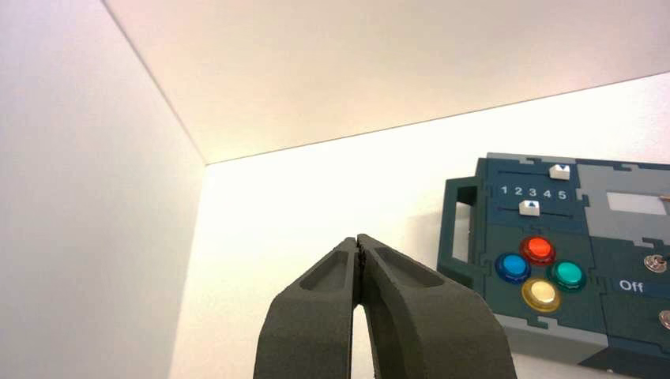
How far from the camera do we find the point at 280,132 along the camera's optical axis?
23.80 inches

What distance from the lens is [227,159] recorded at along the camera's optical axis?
0.640m

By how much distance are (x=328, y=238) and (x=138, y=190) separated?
26.1 centimetres

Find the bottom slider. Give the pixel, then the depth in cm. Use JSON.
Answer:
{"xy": [530, 207], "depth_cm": 36.4}

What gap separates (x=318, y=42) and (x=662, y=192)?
1.474 ft

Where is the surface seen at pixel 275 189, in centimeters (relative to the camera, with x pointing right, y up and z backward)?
(-10.0, 0.4, -58.2)

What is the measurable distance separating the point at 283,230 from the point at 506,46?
0.444 meters

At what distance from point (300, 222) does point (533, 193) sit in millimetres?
317

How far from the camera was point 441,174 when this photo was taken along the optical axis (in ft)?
1.769

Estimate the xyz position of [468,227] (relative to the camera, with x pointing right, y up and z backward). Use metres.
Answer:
(0.185, -0.048, -0.470)

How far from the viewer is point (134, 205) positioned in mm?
425

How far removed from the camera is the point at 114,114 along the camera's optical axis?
1.361 ft

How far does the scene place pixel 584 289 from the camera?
0.317 metres

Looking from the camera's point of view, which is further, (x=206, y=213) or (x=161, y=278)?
(x=206, y=213)

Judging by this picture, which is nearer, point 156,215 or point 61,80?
point 61,80

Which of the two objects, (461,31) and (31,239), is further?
(461,31)

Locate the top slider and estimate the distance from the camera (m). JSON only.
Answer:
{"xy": [559, 170], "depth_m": 0.385}

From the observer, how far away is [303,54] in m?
0.499

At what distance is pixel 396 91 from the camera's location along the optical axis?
56.1cm
